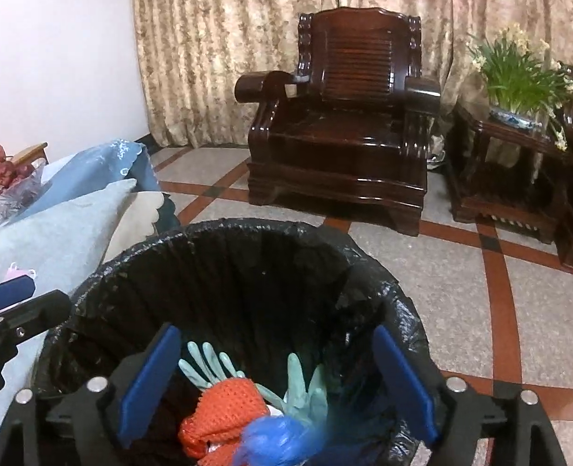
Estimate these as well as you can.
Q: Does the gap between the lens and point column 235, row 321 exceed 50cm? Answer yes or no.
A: no
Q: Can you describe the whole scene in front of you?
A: Your gripper is over a round opening lined with black plastic, with pale green gloves, something orange-red and something blue inside it. Behind it, a dark carved wooden armchair stands on a speckled tile floor with reddish-brown bands, in front of patterned curtains. A potted plant with pale flowers sits on a dark wooden stand to the right, and light blue fabric covers something on the left.
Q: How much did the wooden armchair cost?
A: I can't tell the armchair's price from this photo.
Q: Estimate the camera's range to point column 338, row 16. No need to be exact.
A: about 127cm
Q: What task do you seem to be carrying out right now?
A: Putting items into a lined bin.
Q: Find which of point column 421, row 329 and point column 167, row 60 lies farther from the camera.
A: point column 167, row 60
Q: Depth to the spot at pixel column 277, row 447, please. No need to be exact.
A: about 24cm
